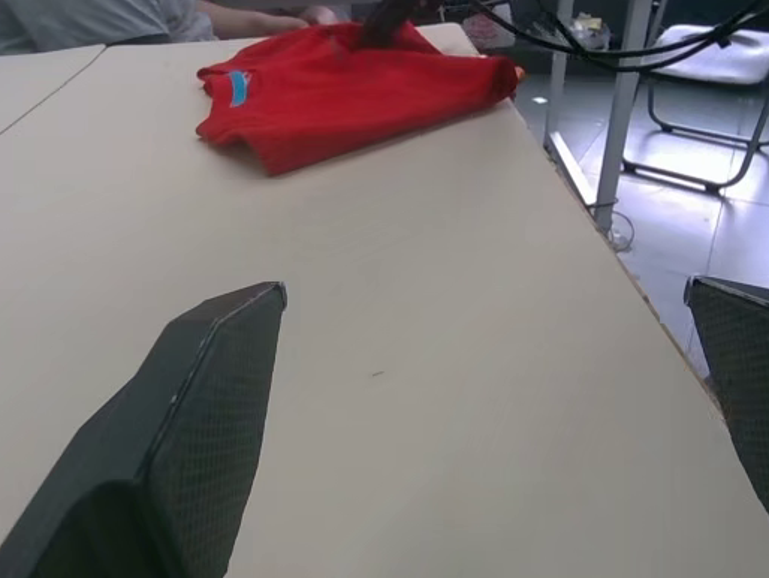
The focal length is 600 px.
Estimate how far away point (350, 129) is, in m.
0.384
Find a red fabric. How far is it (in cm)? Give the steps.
Pixel: (328, 87)
Edges: (197, 130), (441, 54)
Size in pixels = √((441 - 197)² + (130 - 54)²) = 256 px
Physical size ≈ 20.1 cm
Depth = focal length × physical size / size in pixels = 600 × 20.1 / 256 = 47.1 cm
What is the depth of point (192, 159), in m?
0.397
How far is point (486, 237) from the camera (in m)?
0.300
